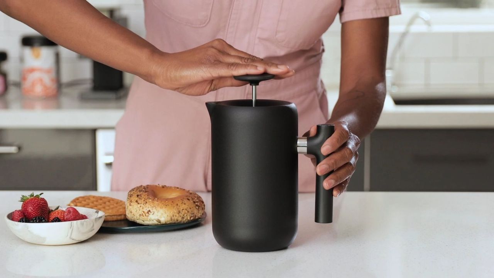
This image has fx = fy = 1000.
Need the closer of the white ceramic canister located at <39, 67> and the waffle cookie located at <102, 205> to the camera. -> waffle cookie
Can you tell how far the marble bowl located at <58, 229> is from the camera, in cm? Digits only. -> 126.4
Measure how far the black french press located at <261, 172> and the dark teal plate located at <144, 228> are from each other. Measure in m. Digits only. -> 0.199
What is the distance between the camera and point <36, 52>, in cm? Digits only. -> 262.3
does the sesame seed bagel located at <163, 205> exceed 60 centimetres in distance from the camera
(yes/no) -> yes
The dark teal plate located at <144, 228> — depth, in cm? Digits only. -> 132.4
